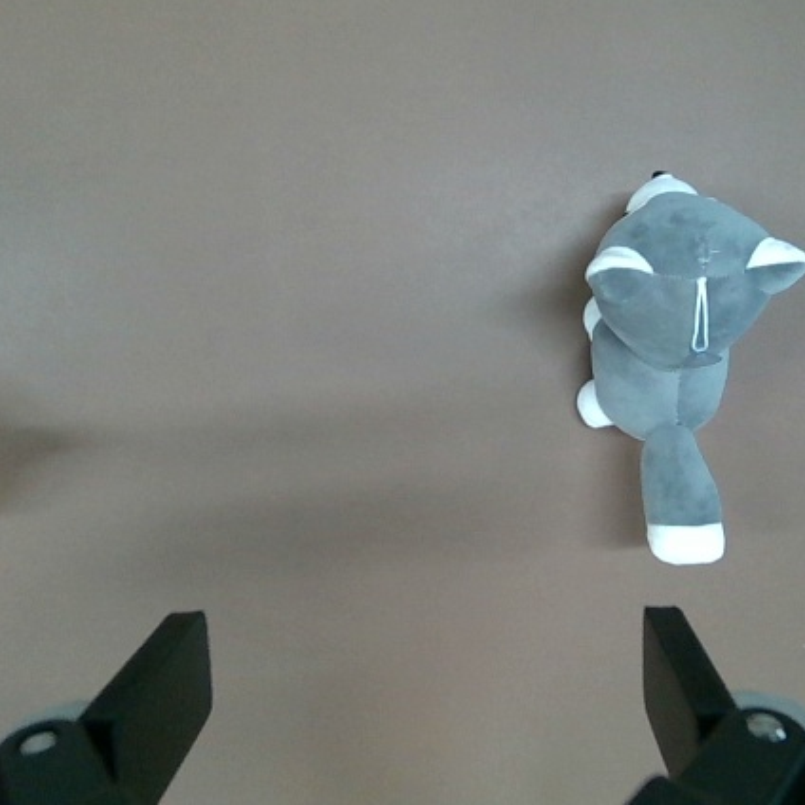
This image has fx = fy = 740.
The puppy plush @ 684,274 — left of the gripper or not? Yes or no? no
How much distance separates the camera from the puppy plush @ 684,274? 450mm
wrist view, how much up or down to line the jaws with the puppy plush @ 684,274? up: 74mm
